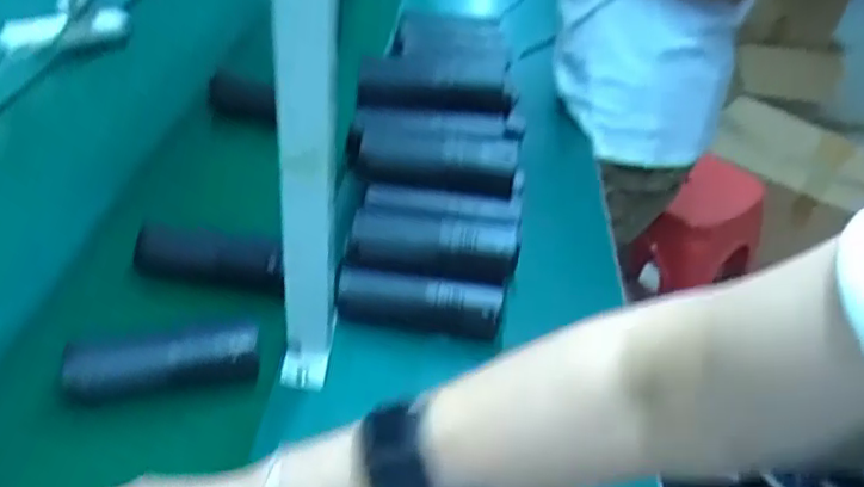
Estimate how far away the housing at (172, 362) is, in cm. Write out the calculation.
Edge pixels: (60, 376), (258, 348)
True span ~ 17.5 cm
Span in pixels = sqrt((258 - 60)**2 + (376 - 348)**2) = 200 px
Focal length ~ 740 px
Distance = focal length * true span / span in pixels = 740 * 17.5 / 200 = 64.8 cm
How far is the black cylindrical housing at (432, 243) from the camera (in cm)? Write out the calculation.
Edge pixels: (349, 238), (517, 258)
True span ~ 17.0 cm
Span in pixels = sqrt((517 - 349)**2 + (258 - 238)**2) = 169 px
Distance = focal length * true span / span in pixels = 740 * 17.0 / 169 = 74.4 cm
